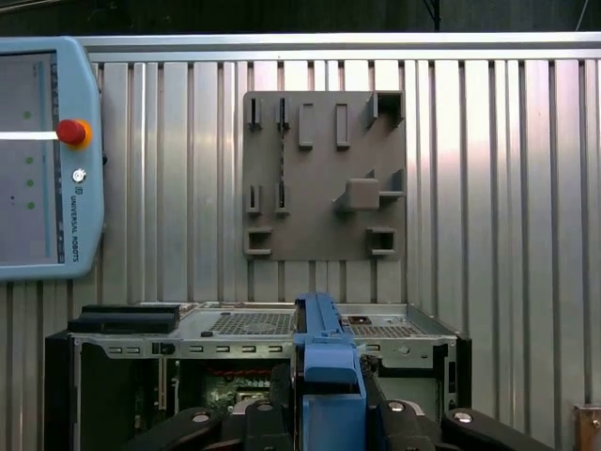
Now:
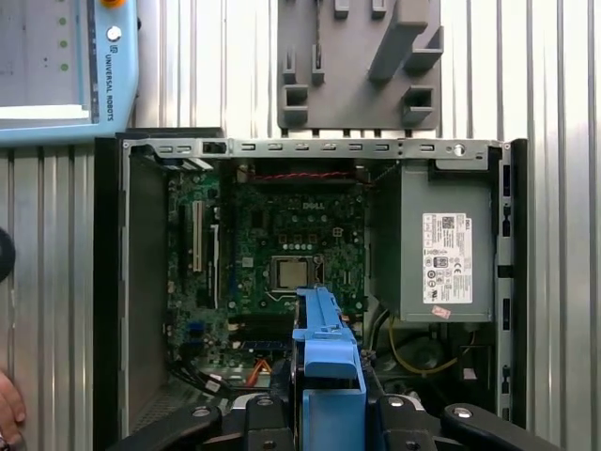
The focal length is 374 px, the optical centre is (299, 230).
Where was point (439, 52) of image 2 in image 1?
[402, 194]
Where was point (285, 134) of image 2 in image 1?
[251, 266]
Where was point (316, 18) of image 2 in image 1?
[281, 148]
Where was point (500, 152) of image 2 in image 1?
[445, 348]
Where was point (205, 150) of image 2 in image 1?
[154, 351]
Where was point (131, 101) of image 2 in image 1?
[97, 240]
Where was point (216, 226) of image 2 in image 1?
[177, 381]
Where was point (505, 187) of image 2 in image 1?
[451, 382]
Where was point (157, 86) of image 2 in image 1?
[124, 217]
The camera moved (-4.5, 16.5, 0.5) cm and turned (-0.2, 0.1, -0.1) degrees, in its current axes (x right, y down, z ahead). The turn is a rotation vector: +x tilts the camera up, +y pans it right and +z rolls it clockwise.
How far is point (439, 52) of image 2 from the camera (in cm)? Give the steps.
Same point in image 1: (402, 194)
Lens distortion: small
Without the rotation = (402, 194) rotated by (0.2, -0.1, 0.1) degrees = (401, 193)
Disparity in y = 193 - 52 = 141 px
Pixels from centre = 193 - 230 = -37 px
Depth = (focal length · move down - pixels from centre · move ahead) / disparity = (374 · 16.5 - (-37) · 0.5) / 141 = (6171 - (-18.5)) / 141 = 6189.5 / 141 = 43.9 cm
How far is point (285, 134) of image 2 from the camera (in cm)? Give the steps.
Same point in image 1: (251, 266)
Lens distortion: small
Without the rotation = (251, 266) rotated by (0.2, -0.1, 0.1) degrees = (250, 265)
Disparity in y = 265 - 134 = 131 px
Pixels from centre = 265 - 230 = 35 px
Depth = (focal length · move down - pixels from centre · move ahead) / disparity = (374 · 16.5 - 35 · 0.5) / 131 = (6171 - 17.5) / 131 = 6153.5 / 131 = 47.0 cm
